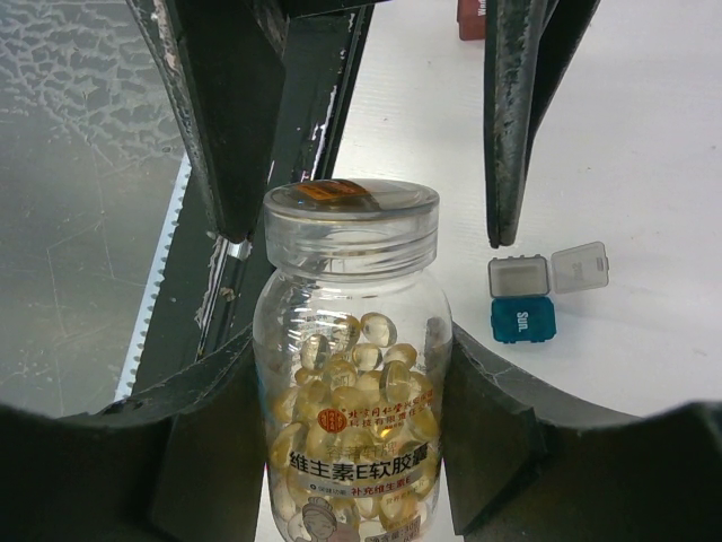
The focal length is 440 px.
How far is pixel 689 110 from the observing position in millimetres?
308

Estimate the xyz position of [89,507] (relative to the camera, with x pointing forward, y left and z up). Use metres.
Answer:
(0.049, 0.031, -0.027)

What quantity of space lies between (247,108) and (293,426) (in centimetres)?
8.1

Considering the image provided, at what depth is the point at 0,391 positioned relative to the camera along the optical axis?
39.0 centimetres

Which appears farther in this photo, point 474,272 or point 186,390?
point 474,272

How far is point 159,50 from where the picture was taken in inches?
3.67

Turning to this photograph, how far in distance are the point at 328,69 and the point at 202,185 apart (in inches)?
12.26

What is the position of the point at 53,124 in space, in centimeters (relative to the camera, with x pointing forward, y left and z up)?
(43.0, 30.3, 14.6)

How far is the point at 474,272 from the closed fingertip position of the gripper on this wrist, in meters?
0.193

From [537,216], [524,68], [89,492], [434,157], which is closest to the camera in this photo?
[89,492]

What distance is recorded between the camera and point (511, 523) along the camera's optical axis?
76 millimetres

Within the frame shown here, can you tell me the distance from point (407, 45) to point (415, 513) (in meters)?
0.358

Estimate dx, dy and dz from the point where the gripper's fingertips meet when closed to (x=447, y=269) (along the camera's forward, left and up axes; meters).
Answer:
(0.177, -0.066, 0.019)

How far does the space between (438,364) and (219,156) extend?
0.234 feet

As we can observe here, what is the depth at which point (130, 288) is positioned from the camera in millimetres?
379

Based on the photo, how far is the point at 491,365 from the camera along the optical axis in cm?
9.9

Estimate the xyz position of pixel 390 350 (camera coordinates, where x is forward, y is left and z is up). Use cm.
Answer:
(9.1, -0.6, -1.6)

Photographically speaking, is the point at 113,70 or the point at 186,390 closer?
the point at 186,390

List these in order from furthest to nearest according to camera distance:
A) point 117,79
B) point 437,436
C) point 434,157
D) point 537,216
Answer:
point 117,79 → point 434,157 → point 537,216 → point 437,436

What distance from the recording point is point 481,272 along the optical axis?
321mm

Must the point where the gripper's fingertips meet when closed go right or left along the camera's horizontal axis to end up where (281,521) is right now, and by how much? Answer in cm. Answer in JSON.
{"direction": "left", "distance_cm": 1.9}

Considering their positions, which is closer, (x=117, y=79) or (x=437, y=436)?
(x=437, y=436)

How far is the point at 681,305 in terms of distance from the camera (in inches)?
11.37

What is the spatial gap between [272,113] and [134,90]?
366 mm

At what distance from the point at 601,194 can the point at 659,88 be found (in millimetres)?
89

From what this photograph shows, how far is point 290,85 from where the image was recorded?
38.1 centimetres

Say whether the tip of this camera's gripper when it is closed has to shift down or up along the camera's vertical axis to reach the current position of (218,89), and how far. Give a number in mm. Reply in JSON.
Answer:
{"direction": "up", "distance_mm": 60}
